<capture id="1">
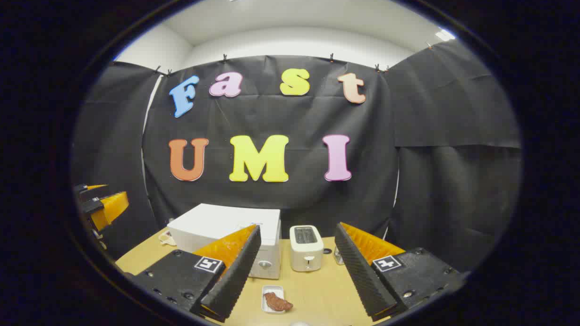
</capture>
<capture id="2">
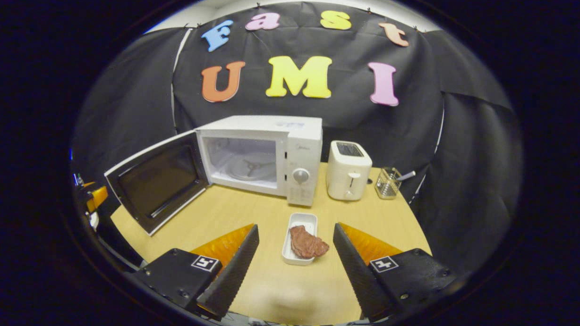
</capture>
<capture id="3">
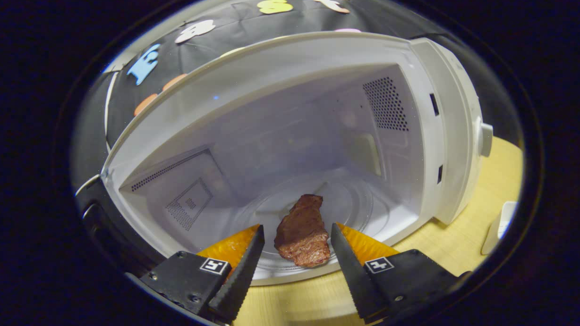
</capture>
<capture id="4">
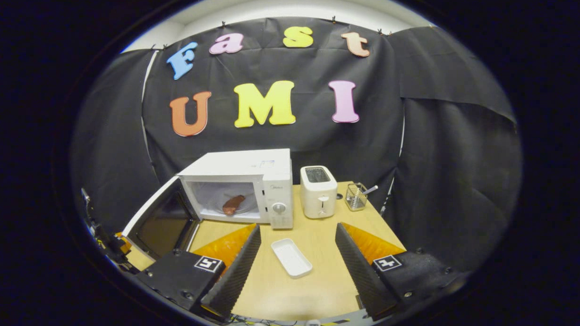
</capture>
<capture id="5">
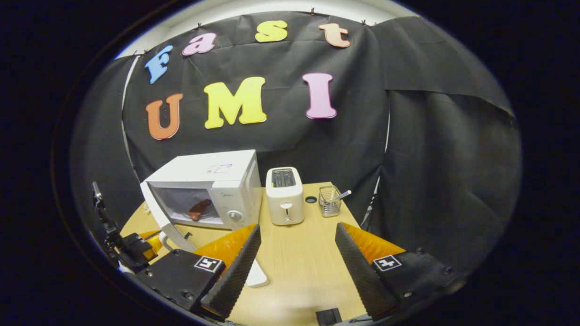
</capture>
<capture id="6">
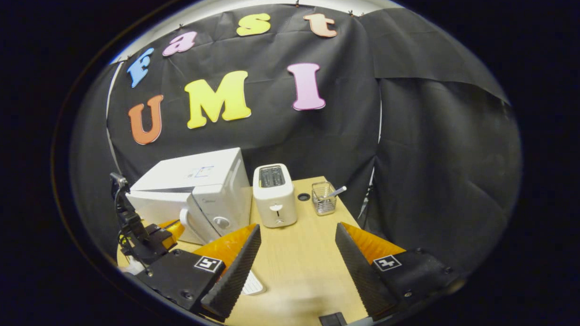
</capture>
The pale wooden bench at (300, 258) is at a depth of 36.0 cm.
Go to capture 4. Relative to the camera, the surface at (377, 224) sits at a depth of 49.5 cm.
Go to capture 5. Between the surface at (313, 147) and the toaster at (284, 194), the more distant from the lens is the surface at (313, 147).
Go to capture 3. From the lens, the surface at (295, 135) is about 38.7 cm away.
